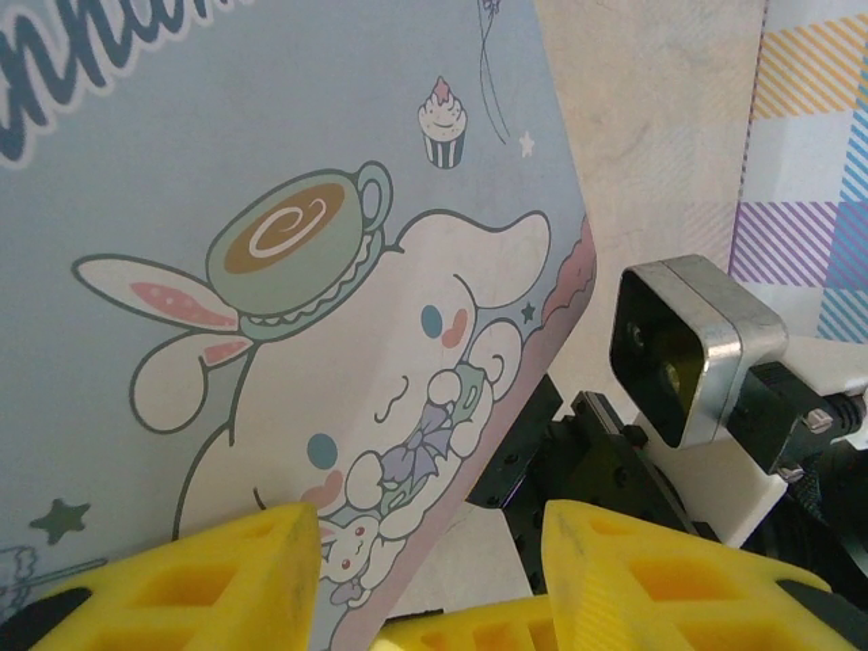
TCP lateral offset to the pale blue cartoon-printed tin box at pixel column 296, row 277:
left by 2.3 cm
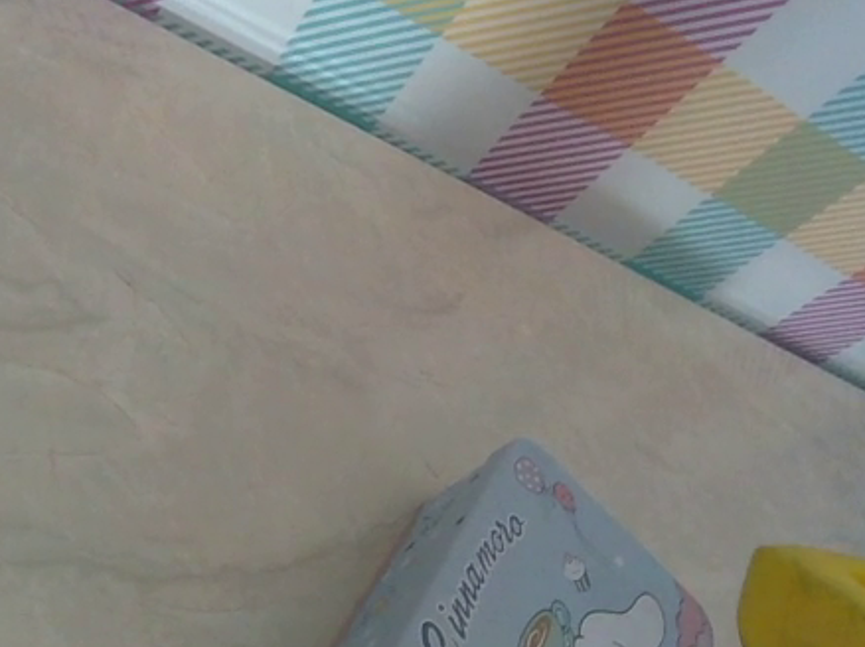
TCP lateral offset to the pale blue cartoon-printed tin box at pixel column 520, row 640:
right by 6.5 cm
